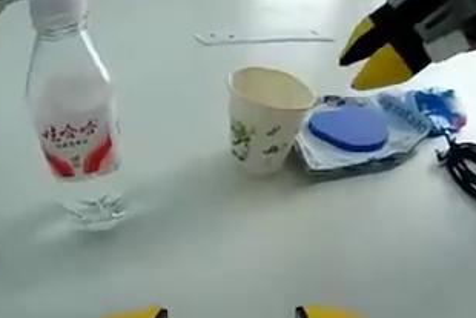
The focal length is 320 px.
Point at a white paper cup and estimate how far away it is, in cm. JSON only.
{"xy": [261, 140], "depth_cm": 26.2}
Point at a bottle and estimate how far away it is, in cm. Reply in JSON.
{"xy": [71, 89], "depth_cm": 15.2}
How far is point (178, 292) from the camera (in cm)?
20.5
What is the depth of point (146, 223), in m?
0.243
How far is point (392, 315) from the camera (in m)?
0.201
